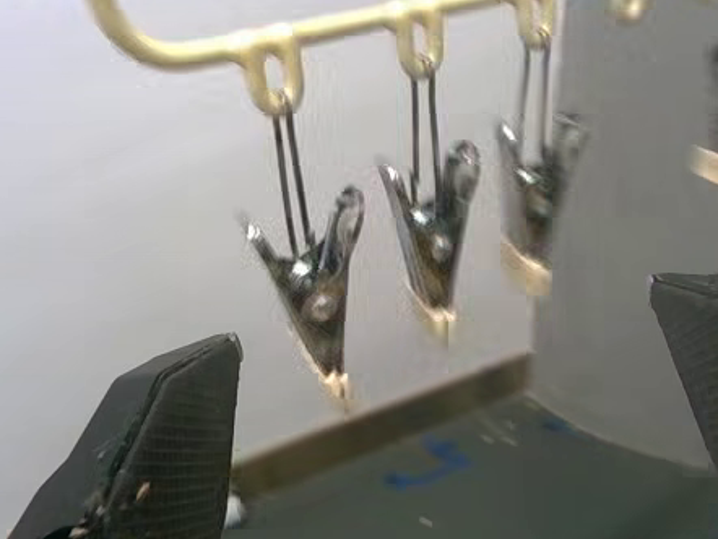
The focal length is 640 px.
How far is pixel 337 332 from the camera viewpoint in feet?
0.669

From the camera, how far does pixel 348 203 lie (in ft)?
0.679

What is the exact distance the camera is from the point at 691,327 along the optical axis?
9.1 cm

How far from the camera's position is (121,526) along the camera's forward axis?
6.5cm

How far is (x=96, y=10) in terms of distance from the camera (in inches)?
6.40

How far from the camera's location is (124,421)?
7.6 centimetres

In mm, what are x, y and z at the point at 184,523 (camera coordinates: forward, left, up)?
(78, 22, -32)

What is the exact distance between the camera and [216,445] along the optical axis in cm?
9.4

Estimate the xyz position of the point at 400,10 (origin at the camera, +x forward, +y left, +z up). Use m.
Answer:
(0.230, -0.015, 0.093)

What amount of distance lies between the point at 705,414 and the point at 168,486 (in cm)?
7.4

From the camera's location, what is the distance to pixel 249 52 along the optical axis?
178 millimetres

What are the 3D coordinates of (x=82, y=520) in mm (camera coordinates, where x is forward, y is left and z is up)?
(63, 28, -25)

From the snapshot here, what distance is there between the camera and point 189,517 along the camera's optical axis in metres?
0.080
